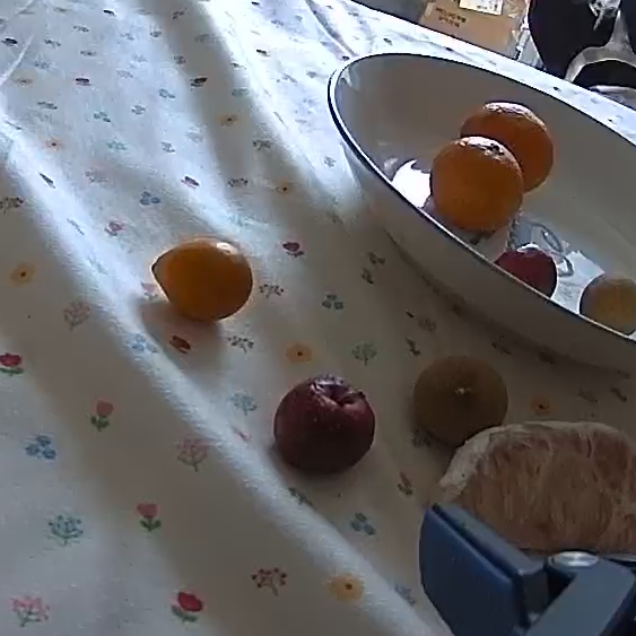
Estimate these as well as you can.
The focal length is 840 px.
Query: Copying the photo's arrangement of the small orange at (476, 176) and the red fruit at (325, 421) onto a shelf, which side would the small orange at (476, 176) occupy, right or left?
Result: right
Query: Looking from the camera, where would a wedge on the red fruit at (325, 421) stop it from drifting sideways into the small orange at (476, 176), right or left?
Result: right
